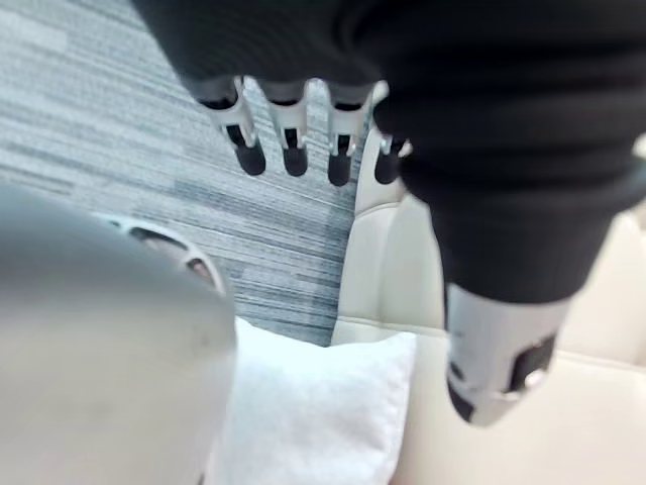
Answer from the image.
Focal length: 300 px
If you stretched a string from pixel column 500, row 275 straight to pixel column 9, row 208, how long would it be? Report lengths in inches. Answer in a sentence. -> It's about 6.8 inches.
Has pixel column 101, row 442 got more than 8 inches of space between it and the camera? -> nope
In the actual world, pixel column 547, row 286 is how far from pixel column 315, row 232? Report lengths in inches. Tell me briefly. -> Looks like 21.4 inches.
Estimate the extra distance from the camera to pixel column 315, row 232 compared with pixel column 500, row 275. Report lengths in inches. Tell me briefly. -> by 21.1 inches
